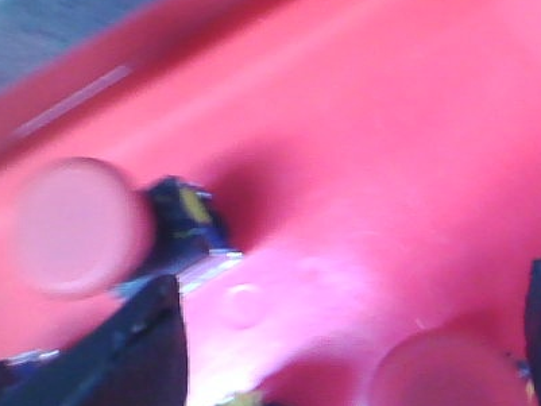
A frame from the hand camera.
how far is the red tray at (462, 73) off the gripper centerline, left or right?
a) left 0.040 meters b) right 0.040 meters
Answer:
b)
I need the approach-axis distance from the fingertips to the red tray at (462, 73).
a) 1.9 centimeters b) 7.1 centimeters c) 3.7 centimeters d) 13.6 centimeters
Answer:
d)
